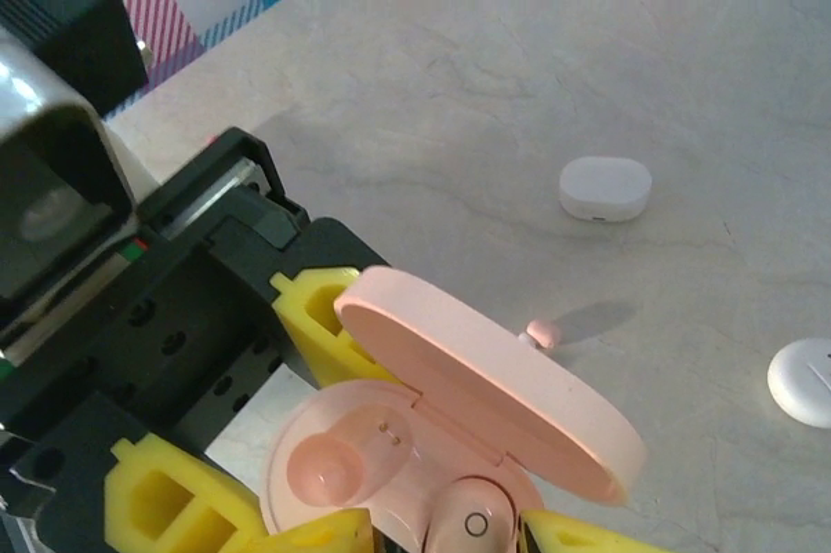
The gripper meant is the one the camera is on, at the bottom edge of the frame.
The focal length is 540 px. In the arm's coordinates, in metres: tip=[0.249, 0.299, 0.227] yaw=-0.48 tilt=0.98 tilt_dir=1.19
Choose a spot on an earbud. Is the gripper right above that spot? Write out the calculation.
Earbud: pixel (471, 530)
Going straight down, the gripper lands at: (447, 540)
Error right in the image ~ 0.004 m
Error up in the image ~ 0.001 m
Image right, in the arm's axes = (cos(yaw), sin(yaw)) = (cos(-0.48), sin(-0.48)) = (0.887, -0.462)
Image up, in the arm's axes = (-sin(yaw), cos(yaw)) = (0.462, 0.887)
Move = error right * image right + error up * image up = 0.004 * (0.887, -0.462) + 0.001 * (0.462, 0.887) = (0.004, -0.001) m
Goal = tip + move = (0.249, 0.299) + (0.004, -0.001) = (0.253, 0.298) m
Distance to move = sqrt(0.004**2 + (-0.001)**2) = 0.004 m
Lined up (within 0.02 m)? 0.004 < 0.02, so yes
